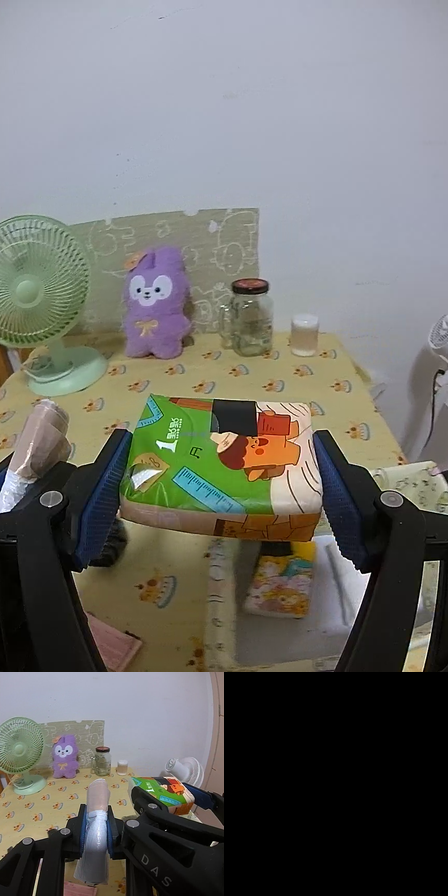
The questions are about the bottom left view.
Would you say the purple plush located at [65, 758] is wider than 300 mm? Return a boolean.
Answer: false
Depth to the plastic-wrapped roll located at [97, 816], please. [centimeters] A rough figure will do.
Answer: 9 cm
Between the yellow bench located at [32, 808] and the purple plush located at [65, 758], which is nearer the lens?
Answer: the yellow bench
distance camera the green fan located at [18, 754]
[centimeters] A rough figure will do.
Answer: 37 cm
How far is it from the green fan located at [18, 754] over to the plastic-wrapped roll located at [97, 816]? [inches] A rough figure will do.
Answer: 16 in
